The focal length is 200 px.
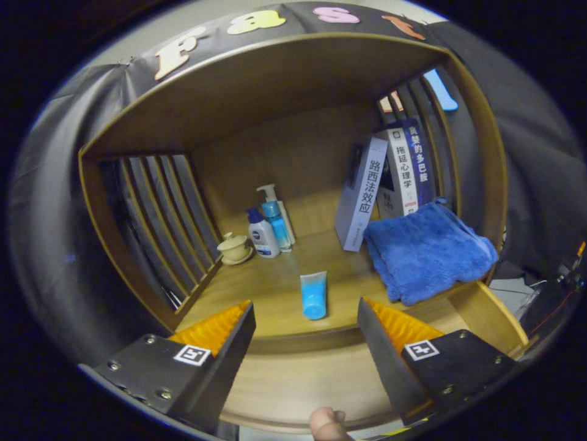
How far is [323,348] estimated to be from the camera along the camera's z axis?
0.29 meters

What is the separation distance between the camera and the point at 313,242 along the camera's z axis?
0.49 metres

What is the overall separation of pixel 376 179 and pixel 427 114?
17.4cm

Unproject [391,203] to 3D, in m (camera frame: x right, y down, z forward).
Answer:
(0.212, -0.044, 0.398)

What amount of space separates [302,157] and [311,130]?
0.282 feet

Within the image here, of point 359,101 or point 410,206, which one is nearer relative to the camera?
point 410,206

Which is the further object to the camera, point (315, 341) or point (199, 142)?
point (199, 142)

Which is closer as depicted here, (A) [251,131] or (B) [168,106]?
(B) [168,106]

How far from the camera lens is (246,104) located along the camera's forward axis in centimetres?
30.6

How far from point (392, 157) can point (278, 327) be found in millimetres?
371

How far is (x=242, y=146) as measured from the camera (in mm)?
486

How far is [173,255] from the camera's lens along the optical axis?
1.194 ft

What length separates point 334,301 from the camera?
0.26m

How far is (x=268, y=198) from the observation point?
18.68 inches

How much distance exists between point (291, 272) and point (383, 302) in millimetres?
197

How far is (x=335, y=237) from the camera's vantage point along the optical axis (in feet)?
1.58

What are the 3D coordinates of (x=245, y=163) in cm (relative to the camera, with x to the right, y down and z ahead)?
(-12.8, -17.1, 50.0)
